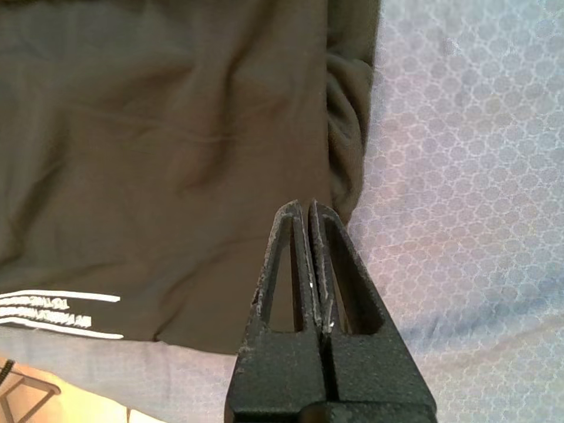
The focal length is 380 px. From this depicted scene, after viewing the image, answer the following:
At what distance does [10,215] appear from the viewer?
242 mm

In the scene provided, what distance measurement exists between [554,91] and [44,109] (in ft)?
0.833

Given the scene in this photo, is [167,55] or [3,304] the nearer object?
[167,55]

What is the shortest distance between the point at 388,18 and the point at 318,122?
0.055 m

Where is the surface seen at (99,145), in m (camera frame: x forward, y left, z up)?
(0.217, 0.106, 0.038)

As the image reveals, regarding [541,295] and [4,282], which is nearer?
[541,295]

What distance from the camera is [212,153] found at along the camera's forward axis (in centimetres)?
20.7

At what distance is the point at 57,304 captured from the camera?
264mm

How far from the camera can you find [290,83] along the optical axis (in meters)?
0.182

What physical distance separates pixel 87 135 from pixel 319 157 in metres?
0.133

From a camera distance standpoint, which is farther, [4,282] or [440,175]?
[4,282]

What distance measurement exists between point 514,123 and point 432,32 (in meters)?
0.056

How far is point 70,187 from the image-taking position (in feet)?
0.761

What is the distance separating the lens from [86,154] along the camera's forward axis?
0.221m

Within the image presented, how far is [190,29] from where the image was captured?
0.602ft

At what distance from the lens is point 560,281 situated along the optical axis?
18.5 centimetres

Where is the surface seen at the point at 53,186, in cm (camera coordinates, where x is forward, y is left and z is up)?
(23.3, 14.3, 1.6)

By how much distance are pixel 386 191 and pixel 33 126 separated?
203mm

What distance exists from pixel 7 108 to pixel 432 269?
0.854ft

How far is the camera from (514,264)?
18.9 centimetres

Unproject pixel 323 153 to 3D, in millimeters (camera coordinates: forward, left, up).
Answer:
(189, -20, 29)
